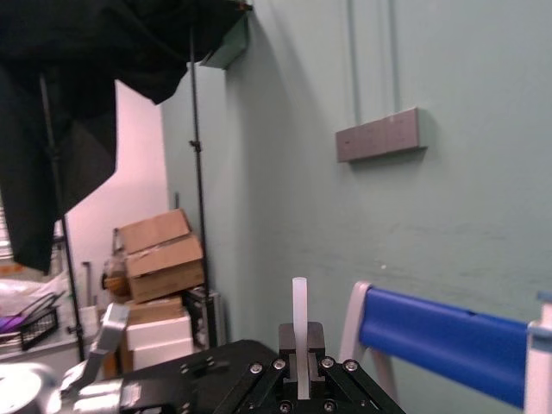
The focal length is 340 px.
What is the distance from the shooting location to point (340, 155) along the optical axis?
3.096 ft

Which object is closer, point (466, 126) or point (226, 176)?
point (466, 126)

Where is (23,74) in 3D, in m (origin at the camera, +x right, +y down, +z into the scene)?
(-0.824, -0.445, 1.085)

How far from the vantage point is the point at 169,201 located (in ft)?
8.55

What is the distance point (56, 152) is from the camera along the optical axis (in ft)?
3.59

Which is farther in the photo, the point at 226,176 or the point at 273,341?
the point at 226,176

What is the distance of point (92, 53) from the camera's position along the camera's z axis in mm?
1050

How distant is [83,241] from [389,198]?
7.392ft

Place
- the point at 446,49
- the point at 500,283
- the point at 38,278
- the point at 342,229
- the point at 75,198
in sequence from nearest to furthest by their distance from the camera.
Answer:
1. the point at 500,283
2. the point at 446,49
3. the point at 342,229
4. the point at 75,198
5. the point at 38,278

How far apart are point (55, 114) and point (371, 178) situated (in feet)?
3.54

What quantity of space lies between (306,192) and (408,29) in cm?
55.2

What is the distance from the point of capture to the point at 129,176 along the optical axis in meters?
2.51

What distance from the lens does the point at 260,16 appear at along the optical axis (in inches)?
50.77

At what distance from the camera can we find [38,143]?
109.3cm

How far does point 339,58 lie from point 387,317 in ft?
2.61

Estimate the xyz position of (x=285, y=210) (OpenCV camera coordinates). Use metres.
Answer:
(0.024, -0.006, 1.253)

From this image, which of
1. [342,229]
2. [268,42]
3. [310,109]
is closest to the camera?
[342,229]

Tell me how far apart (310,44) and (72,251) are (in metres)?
2.14

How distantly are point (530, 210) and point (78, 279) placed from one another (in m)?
2.58

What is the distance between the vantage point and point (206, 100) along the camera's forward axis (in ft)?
5.90

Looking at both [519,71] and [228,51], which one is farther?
[228,51]

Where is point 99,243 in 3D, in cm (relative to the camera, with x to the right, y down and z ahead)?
(-128.6, 22.3, 241.6)

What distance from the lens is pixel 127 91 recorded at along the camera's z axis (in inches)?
98.54
